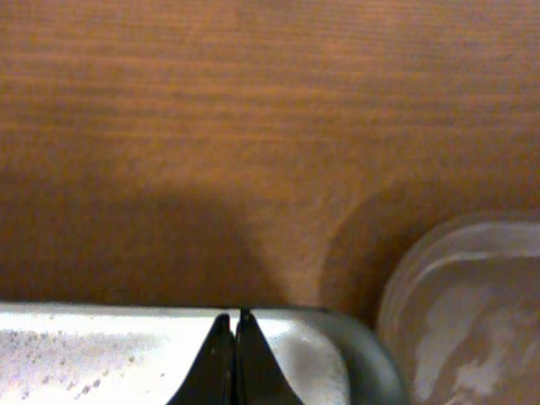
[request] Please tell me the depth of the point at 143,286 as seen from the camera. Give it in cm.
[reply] around 12.6 centimetres
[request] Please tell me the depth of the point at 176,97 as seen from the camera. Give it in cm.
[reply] around 14.4 centimetres
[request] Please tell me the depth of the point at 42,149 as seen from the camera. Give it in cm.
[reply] around 13.1 centimetres
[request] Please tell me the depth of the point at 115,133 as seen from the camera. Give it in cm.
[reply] around 13.7 centimetres
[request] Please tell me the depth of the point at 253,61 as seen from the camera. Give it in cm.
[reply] around 15.3 centimetres
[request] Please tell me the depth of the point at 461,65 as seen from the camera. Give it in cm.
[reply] around 16.9 centimetres
